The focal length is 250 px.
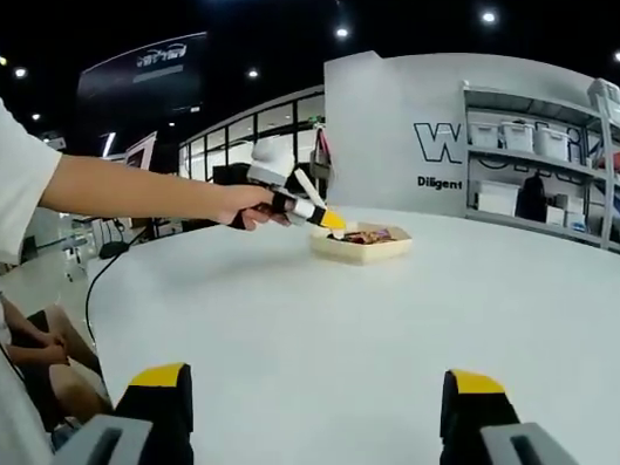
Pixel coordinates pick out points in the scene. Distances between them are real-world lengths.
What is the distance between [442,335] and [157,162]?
283.6 cm

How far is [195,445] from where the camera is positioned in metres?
0.090

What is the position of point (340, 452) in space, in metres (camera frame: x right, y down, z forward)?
(0.016, 0.118, 0.093)

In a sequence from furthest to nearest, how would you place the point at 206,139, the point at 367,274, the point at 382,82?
the point at 206,139, the point at 382,82, the point at 367,274

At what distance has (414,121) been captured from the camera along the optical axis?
92.09 inches

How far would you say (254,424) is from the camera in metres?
0.113

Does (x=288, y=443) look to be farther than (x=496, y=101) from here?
No

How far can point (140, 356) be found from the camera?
0.162m

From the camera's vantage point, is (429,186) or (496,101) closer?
(496,101)

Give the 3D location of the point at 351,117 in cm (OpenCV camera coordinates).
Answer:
(47.8, -138.0, 269.2)

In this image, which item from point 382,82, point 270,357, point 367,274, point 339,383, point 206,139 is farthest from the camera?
point 206,139

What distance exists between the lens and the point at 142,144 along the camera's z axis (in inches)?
29.12

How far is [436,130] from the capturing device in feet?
7.325

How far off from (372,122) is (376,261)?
8.592ft

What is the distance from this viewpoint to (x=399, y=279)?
33.3 cm

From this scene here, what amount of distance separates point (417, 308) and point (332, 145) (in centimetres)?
287.9

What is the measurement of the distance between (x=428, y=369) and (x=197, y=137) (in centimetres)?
606.5

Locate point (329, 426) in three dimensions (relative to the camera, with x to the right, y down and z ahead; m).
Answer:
(0.012, 0.114, 0.112)

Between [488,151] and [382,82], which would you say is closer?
[488,151]

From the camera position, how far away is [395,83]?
2327mm

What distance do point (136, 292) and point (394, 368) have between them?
0.354 m

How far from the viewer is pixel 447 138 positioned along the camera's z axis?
219.2 centimetres

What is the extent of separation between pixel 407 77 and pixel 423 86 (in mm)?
212
